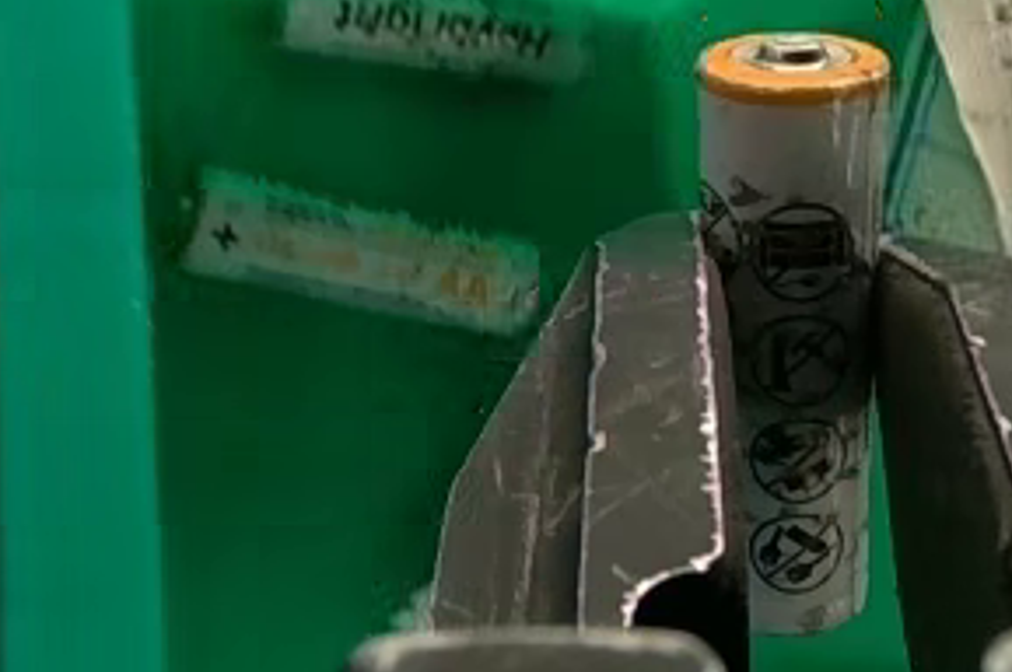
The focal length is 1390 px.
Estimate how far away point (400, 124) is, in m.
0.21
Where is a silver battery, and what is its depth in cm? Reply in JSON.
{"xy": [789, 103], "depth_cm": 9.6}
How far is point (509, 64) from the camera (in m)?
0.21
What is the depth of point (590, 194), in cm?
22.3
